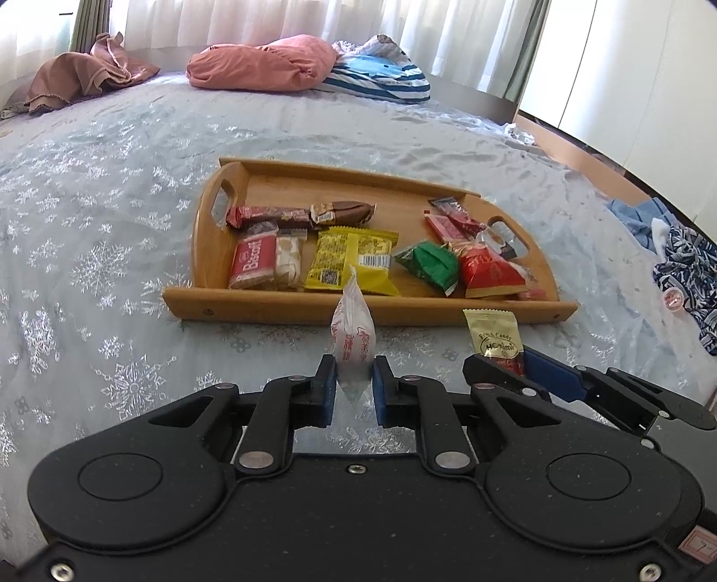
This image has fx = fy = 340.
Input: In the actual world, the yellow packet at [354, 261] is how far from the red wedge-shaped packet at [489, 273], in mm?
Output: roughly 116 millimeters
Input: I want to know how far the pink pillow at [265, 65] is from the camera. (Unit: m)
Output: 0.877 meters.
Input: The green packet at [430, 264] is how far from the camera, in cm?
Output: I'd say 28.4 centimeters.
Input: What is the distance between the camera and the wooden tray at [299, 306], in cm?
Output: That's 22.0 centimeters.
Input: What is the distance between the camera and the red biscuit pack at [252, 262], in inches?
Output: The depth is 9.6 inches.
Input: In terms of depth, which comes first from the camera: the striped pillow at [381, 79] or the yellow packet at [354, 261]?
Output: It's the yellow packet.
